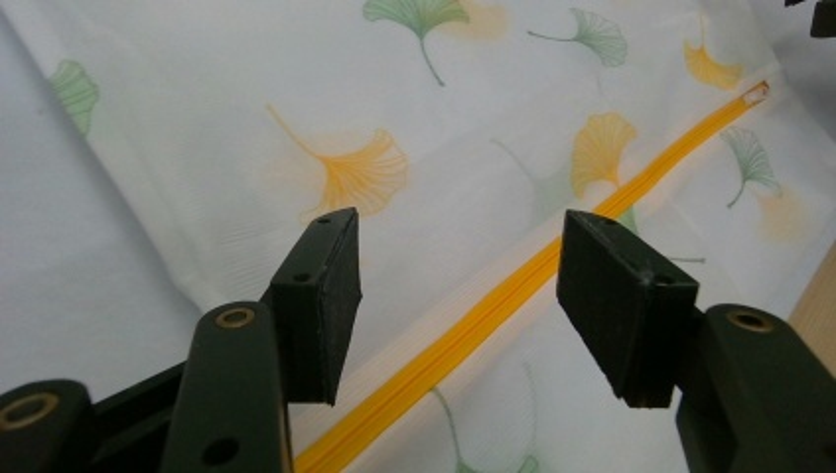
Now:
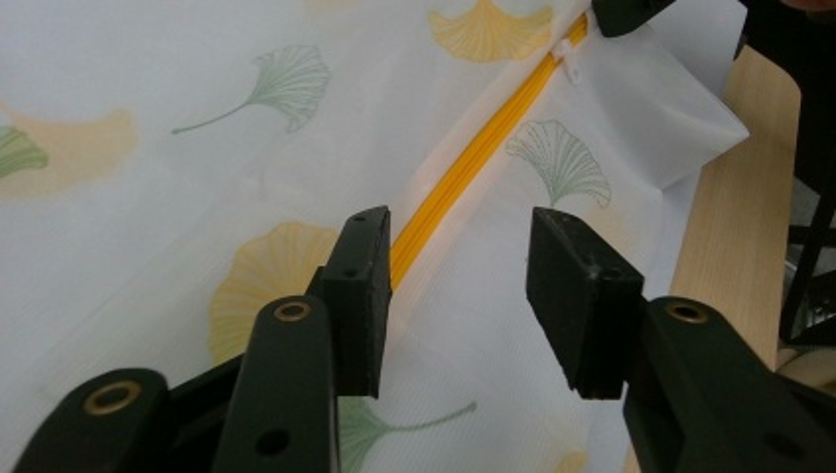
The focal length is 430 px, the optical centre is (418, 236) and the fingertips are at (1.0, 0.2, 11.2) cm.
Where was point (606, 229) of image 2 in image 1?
[776, 217]
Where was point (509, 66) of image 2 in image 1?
[716, 90]
